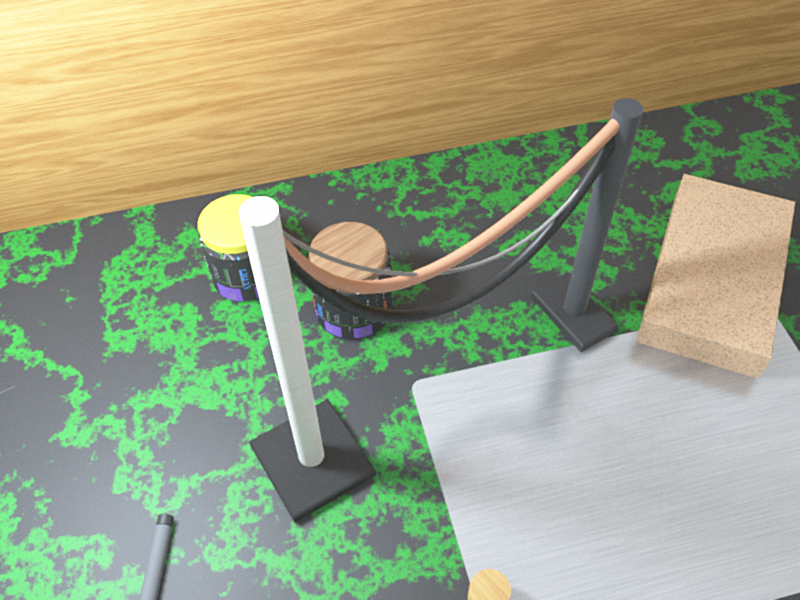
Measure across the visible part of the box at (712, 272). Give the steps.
Real size ≈ 13.4 cm
Endpoints: (659, 258), (781, 291)
Apparent size = √((781 - 659)² + (291 - 258)²) = 126 px
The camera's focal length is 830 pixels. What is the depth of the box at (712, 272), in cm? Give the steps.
Depth = focal length × real size / apparent size = 830 × 13.4 / 126 = 88.3 cm
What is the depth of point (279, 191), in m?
1.080
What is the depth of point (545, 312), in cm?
95.5
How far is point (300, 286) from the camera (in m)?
0.987
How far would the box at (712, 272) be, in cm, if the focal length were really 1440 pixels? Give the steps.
Depth = focal length × real size / apparent size = 1440 × 13.4 / 126 = 153.1 cm
